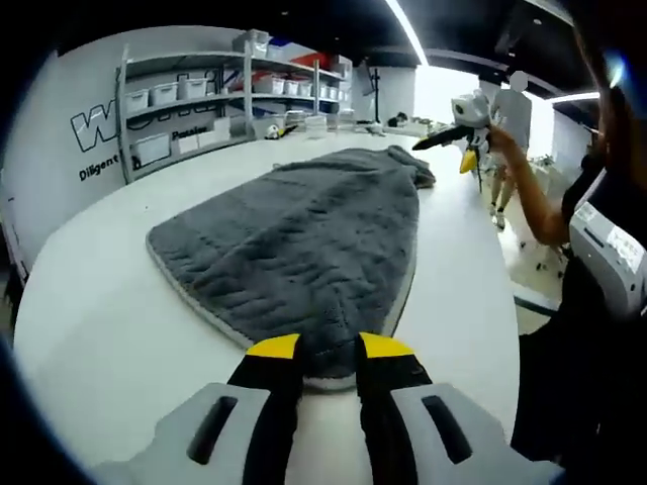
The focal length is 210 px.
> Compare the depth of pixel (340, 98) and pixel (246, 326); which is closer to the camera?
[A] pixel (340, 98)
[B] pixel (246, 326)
B
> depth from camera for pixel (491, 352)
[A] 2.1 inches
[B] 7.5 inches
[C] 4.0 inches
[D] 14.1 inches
C
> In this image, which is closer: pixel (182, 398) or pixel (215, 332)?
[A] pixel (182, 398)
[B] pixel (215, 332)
A
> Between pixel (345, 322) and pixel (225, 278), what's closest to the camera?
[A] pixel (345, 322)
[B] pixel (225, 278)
A
